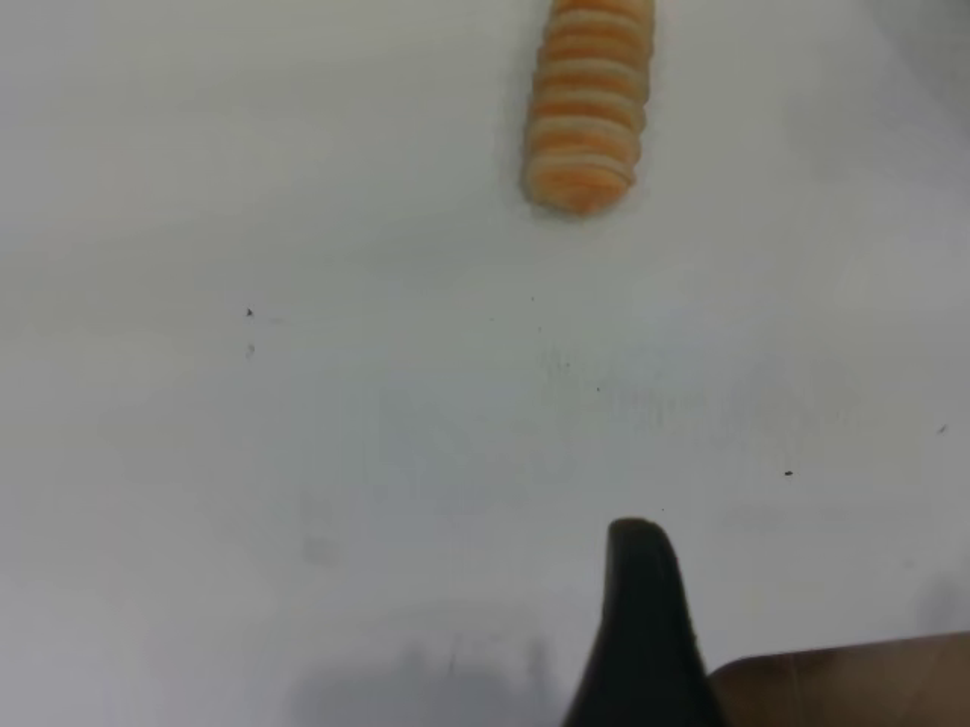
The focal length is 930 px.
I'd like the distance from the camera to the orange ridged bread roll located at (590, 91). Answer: About 19.7 inches.
